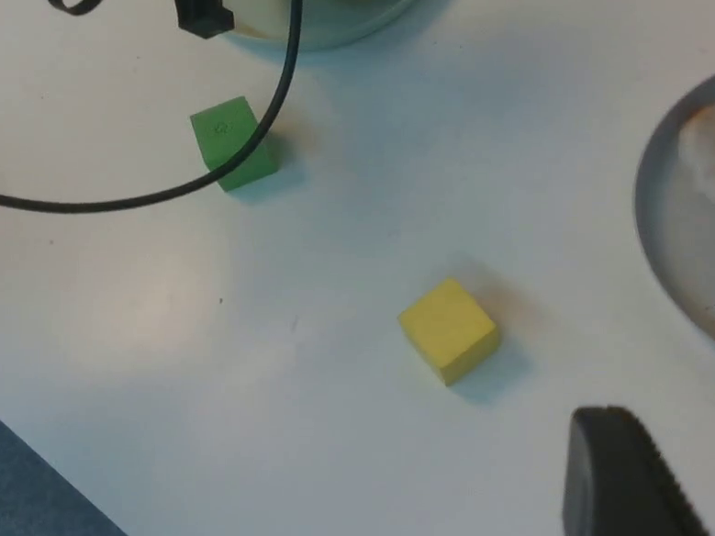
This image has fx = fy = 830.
To grasp the yellow block at x=450, y=329, what opening width is needed in cm?
=> 3.7
Of the two, the green block at x=226, y=123 and the yellow block at x=450, y=329, which is closest to the camera?
=> yellow block
So how far is the green block at x=226, y=123 from the yellow block at x=450, y=329 in cm?
=> 17.2
